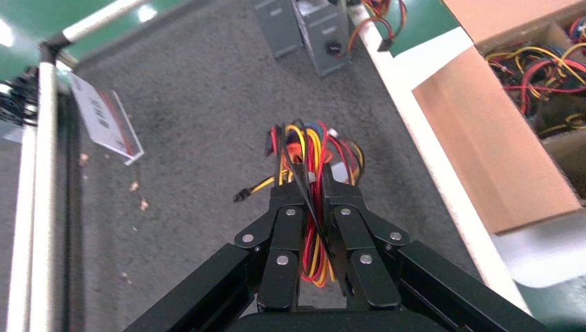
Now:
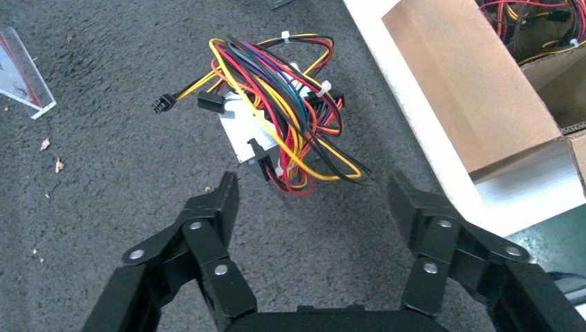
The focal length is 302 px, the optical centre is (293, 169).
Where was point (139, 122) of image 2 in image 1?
[208, 172]
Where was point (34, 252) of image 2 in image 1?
[124, 275]
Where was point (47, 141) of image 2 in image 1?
[136, 183]
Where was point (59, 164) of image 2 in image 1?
[144, 203]
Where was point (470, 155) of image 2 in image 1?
[496, 217]
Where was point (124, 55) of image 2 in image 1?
[196, 114]
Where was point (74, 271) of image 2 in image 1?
[153, 293]
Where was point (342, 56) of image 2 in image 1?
[380, 120]
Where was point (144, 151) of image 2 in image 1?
[211, 196]
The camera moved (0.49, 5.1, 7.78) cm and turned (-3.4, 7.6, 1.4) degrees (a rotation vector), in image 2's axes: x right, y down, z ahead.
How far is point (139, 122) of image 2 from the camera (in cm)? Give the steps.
Same point in image 1: (208, 172)
Lens distortion: small
With the camera's turn undone = (208, 172) rotated by (3.4, -7.6, -1.4) degrees = (163, 156)
Disparity in y = 156 - 122 = 34 px
Pixels from centre = 156 - 169 = -13 px
Depth = (focal length · move down - pixels from centre · move ahead) / disparity = (302 · 5.1 - (-13) · 7.78) / 34 = (1540.2 - (-101.14)) / 34 = 1641.34 / 34 = 48.3 cm
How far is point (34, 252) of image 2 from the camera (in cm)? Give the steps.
Same point in image 1: (124, 275)
Lens distortion: small
With the camera's turn undone = (124, 275) rotated by (3.4, -7.6, -1.4) degrees = (74, 268)
Disparity in x = 74 - 34 = 40 px
Pixels from centre = 74 - 293 = -219 px
Depth = (focal length · move right - pixels from centre · move ahead) / disparity = (302 · 0.49 - (-219) · 7.78) / 40 = (147.98 - (-1703.82)) / 40 = 1851.8 / 40 = 46.3 cm
